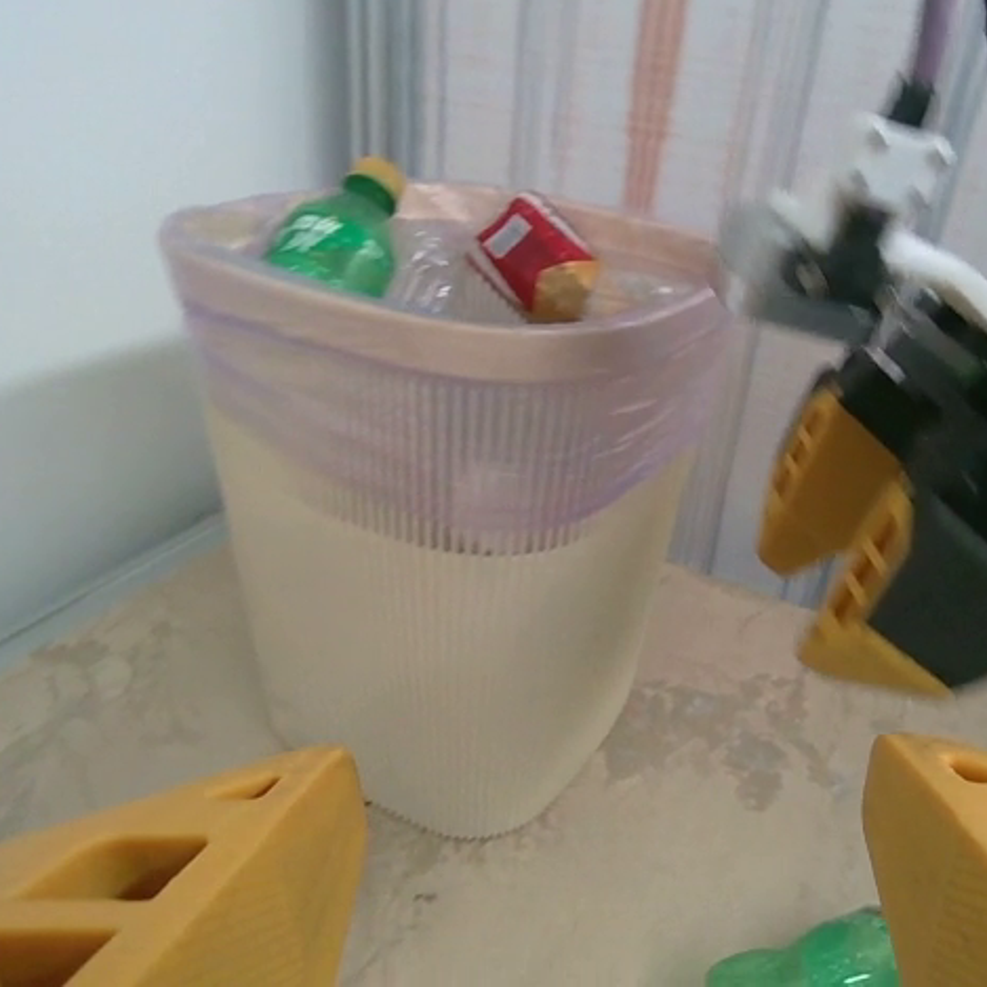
<question>how much left or right till im lined up with the red-label bottle near <535, 257>
Use inches.</question>
<answer>1.6 inches to the left</answer>
<question>Determine the axial distance between the fingertips and the red-label bottle near <535, 257>. Use inches.</question>
<answer>16.2 inches</answer>
